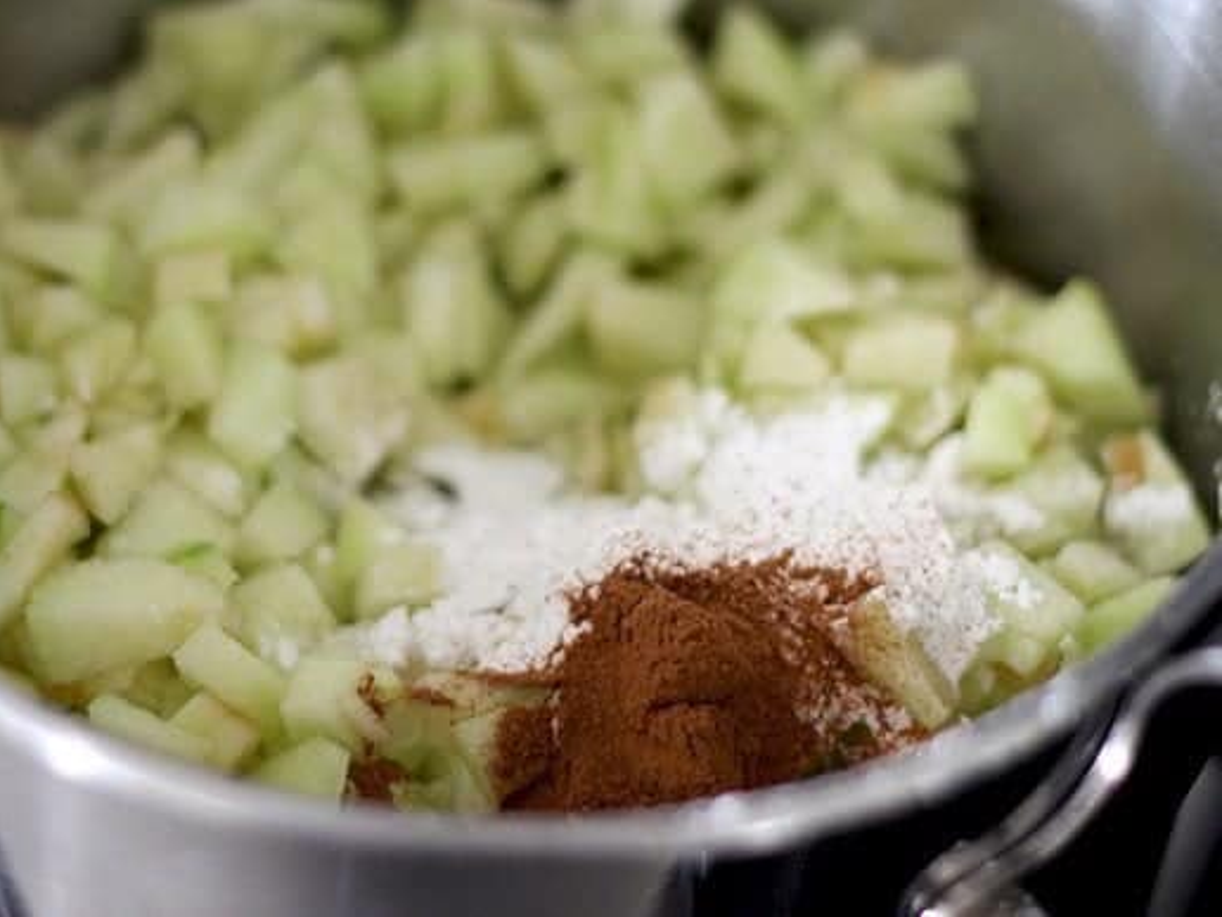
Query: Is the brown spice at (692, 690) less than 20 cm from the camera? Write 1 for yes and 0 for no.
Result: 0
